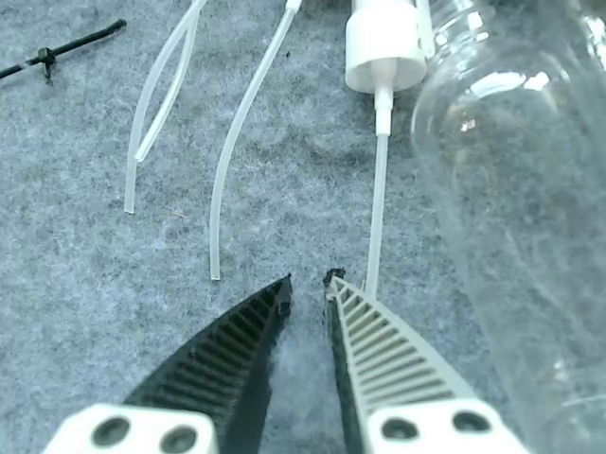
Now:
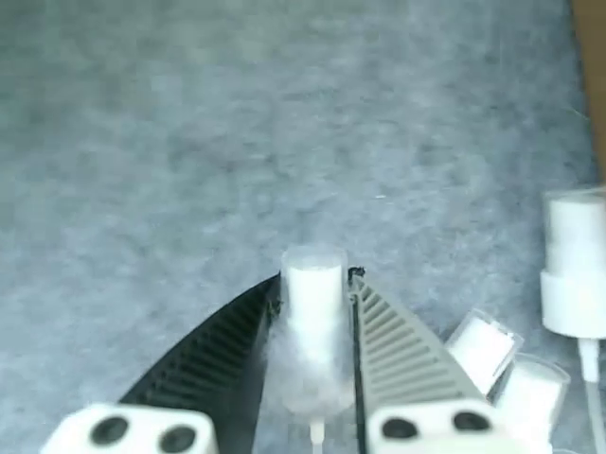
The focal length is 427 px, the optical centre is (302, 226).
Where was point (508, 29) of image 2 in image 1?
out of view
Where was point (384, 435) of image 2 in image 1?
on the gripper
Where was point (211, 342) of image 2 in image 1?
on the gripper
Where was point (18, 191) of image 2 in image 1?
out of view
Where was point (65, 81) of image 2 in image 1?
out of view
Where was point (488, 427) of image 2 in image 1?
on the gripper
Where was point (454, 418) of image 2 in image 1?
on the gripper
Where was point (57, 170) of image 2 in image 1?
out of view
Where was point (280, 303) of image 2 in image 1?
moved
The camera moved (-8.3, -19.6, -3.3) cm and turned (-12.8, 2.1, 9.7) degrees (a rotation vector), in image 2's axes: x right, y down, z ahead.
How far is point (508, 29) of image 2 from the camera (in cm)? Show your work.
Match in image 1: out of view, so can't triangulate
Depth by eye ≈ 12.3 cm
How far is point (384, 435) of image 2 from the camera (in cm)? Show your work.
Match in image 1: it moves with the camera, so can't triangulate
Depth by eye ≈ 7.3 cm
